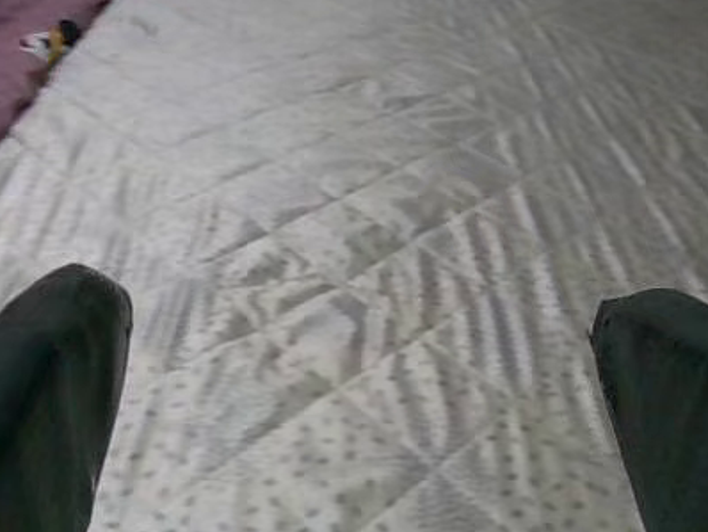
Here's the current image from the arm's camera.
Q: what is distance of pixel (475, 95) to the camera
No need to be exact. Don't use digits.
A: Ninety-five centimetres.
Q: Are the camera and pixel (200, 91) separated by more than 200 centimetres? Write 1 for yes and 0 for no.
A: 0
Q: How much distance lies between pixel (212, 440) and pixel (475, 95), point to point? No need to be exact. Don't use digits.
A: Sixty-two centimetres.
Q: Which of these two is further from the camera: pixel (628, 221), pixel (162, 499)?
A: Pixel (628, 221).
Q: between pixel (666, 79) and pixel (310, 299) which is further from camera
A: Pixel (666, 79).
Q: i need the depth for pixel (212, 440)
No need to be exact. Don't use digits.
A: Fifty centimetres.
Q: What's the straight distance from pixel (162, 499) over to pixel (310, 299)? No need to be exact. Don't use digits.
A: Twenty-two centimetres.
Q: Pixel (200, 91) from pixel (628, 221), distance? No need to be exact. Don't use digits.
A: Fifty-two centimetres.
